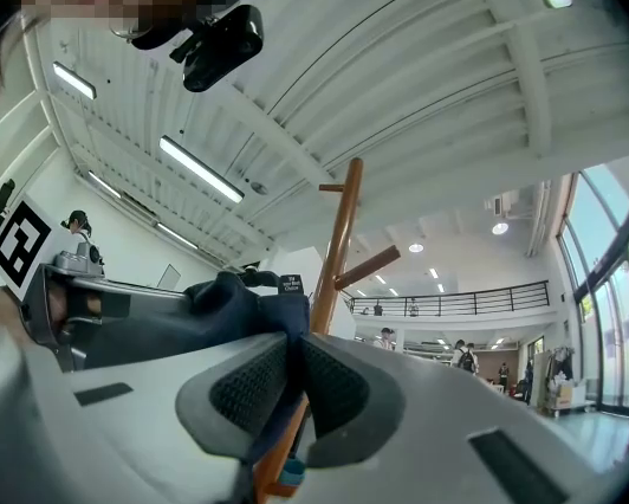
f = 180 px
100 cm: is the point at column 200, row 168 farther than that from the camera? yep
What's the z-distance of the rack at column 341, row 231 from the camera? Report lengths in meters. About 0.29 m from the camera.
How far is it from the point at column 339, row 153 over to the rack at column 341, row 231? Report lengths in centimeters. About 162 cm apart.
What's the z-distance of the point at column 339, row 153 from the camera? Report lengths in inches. Roughly 63 in.
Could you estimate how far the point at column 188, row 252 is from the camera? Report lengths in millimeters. About 4846 mm.
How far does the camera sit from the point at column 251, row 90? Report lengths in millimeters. I'd say 1189 mm.
